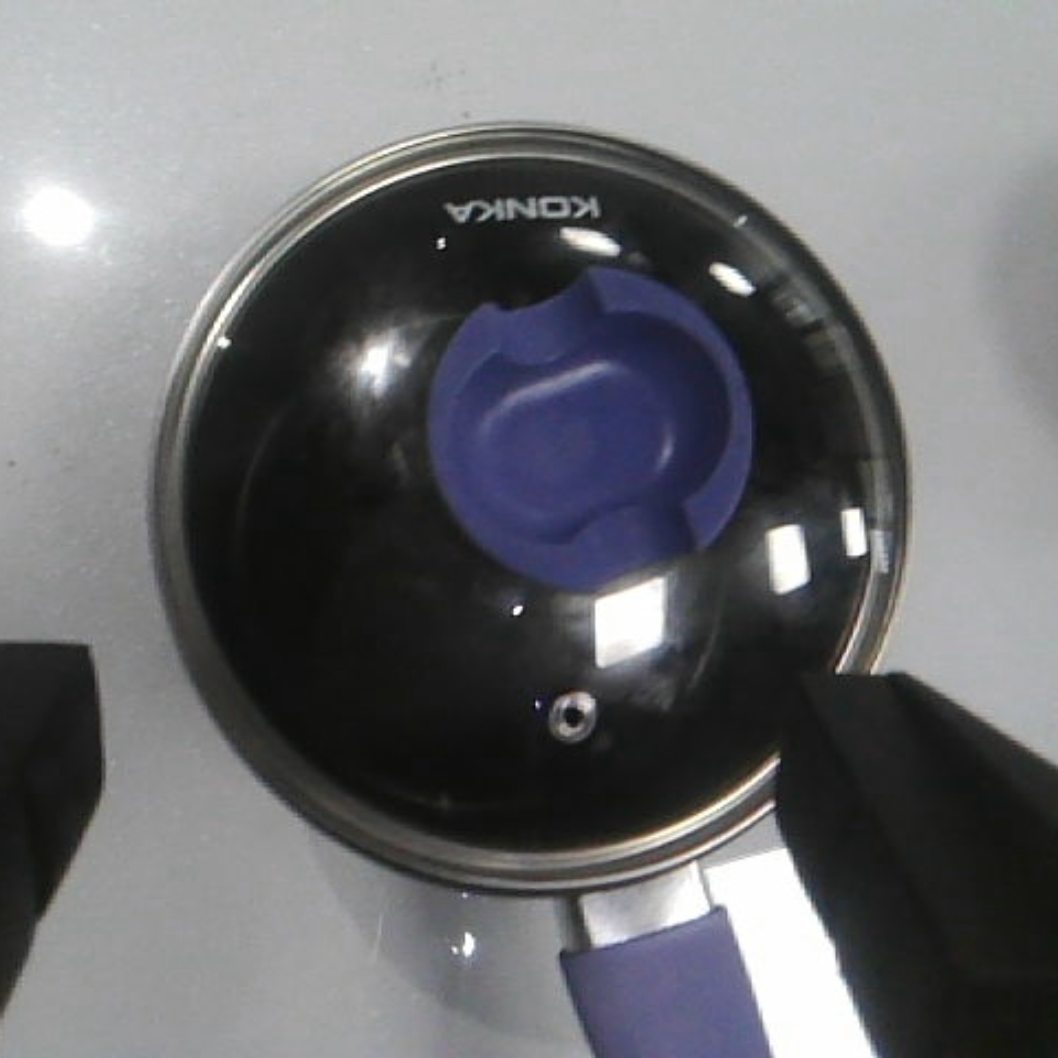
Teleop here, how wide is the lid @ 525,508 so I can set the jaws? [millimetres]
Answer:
149 millimetres
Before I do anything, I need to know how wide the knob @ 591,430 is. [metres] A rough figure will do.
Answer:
0.06 metres
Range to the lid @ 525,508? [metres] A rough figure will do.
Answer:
0.19 metres
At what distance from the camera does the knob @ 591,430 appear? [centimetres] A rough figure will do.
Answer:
20 centimetres
